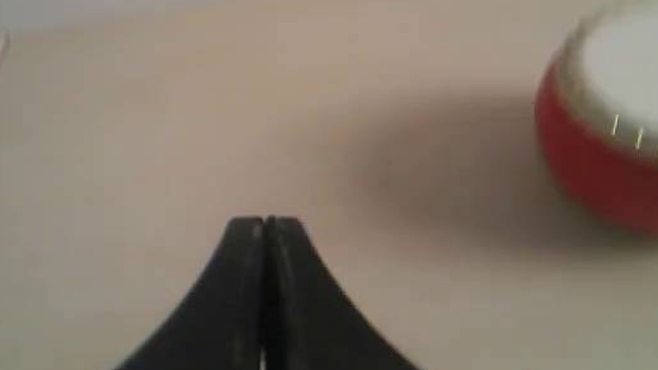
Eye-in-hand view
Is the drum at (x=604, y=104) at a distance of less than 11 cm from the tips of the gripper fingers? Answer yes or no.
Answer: No
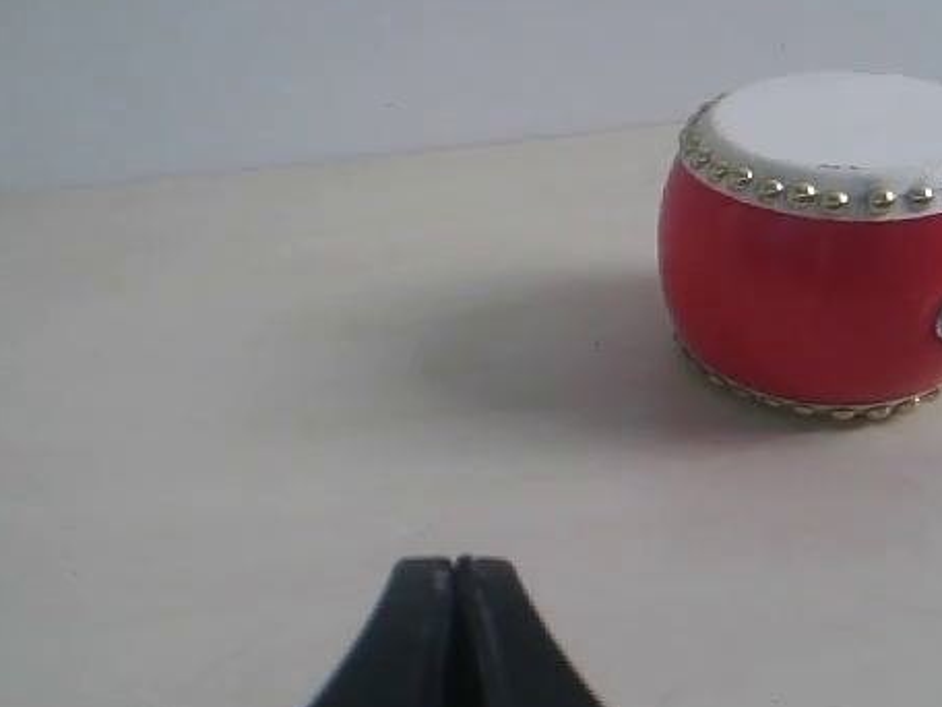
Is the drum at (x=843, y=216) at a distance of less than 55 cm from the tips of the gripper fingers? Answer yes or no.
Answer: Yes
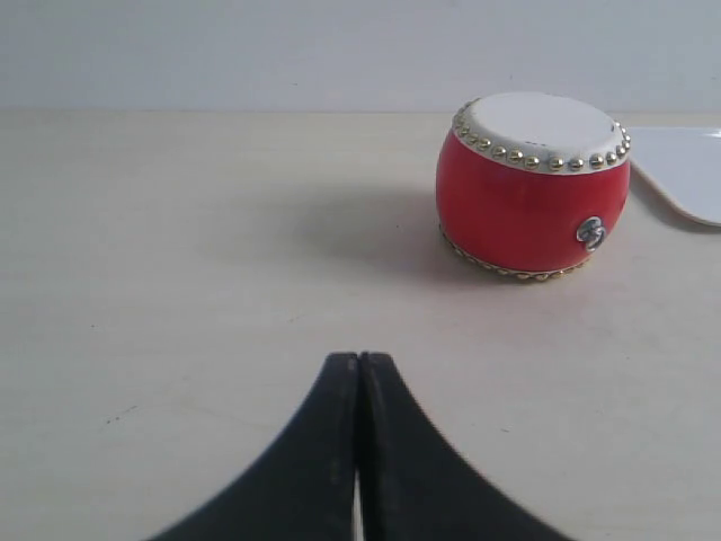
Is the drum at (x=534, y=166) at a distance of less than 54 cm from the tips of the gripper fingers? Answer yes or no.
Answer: Yes
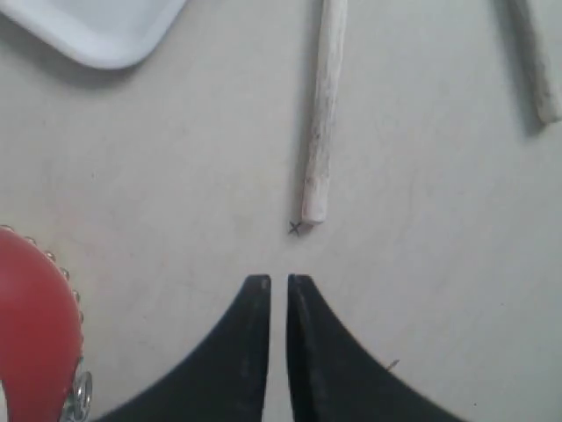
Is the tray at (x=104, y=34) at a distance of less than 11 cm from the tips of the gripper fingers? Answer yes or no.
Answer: No
